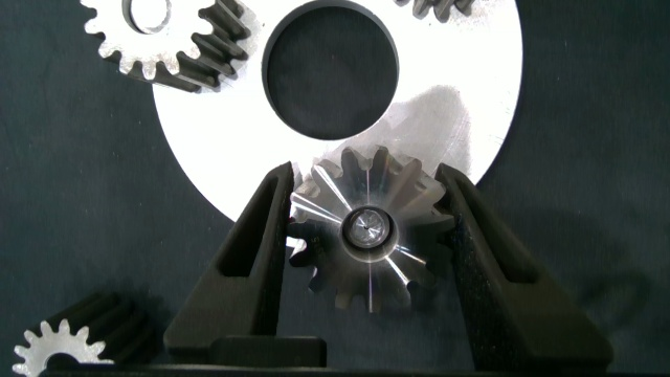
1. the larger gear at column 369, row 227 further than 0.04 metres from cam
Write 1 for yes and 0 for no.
1
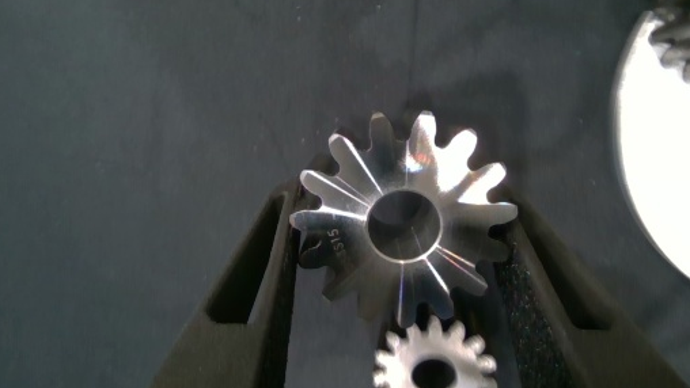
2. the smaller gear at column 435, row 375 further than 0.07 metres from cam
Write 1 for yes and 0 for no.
1
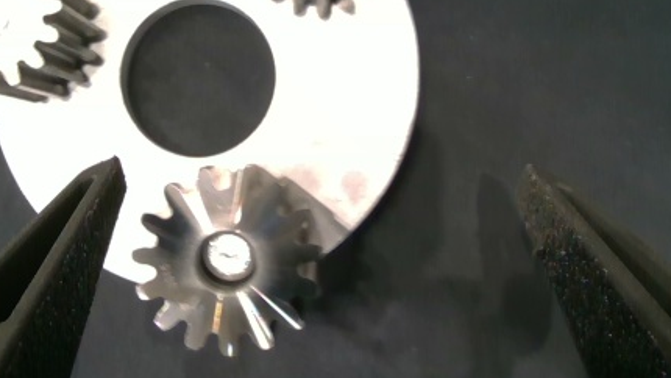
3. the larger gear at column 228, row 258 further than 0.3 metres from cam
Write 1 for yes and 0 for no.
0
